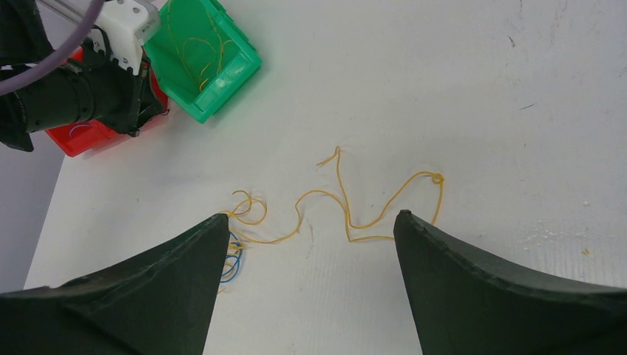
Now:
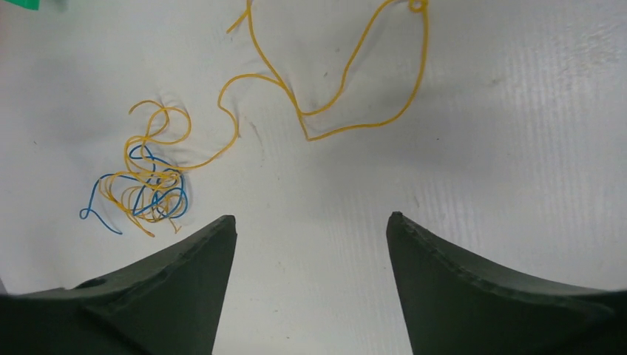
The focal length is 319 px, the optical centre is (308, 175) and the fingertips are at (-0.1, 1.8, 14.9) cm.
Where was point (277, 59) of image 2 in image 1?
[343, 188]
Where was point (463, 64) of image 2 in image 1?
[461, 220]
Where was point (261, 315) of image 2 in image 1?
out of view
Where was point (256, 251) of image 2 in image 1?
[275, 329]
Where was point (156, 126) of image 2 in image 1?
[240, 210]
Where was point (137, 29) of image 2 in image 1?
[257, 149]
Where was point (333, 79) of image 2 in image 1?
[376, 210]
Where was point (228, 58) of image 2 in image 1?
[310, 180]
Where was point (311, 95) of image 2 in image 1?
[359, 216]
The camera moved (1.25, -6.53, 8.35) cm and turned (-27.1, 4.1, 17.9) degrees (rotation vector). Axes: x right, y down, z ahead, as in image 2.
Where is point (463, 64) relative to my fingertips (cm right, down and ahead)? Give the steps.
Same point in image 1: (461, 220)
Lens distortion: small
With the camera's turn undone = (461, 220) rotated by (27.1, -4.1, -17.9) degrees = (427, 18)
Shift in y = 18 − 64 = -46 px
Pixels from centre = 18 − 175 = -157 px
Depth = (focal length × move down − pixels from centre × move ahead) ÷ shift = (319 × (-6.53) − (-157) × 8.35) ÷ (-46) = (-2083.07 − (-1310.95)) ÷ (-46) = -772.12 ÷ (-46) = 16.8 cm
Right of the camera = (x − centre x) × depth ÷ focal length = (463 − 308) × 16.8 ÷ 319 = 8.2 cm
Down from the camera = (y − centre y) × depth ÷ focal length = (64 − 175) × 16.8 ÷ 319 = -5.8 cm
Offset = (right, down, depth) − fingertips = (8.2, -5.8, 16.8) − (-0.1, 1.8, 14.9) = (8.3, -7.6, 1.9) cm
Between the fingers? no
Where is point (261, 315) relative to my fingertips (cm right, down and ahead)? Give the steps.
Same point in image 1: out of view, so can't triangulate
Depth by eye ≈ 30.2 cm
Right of the camera ≈ -4.5 cm
Down from the camera ≈ 13.4 cm
Offset = (right, down, depth) − fingertips = (-4.5, 13.4, 30.2) − (-0.1, 1.8, 14.9) = (-4.4, 11.6, 15.3) cm
Between the fingers? no
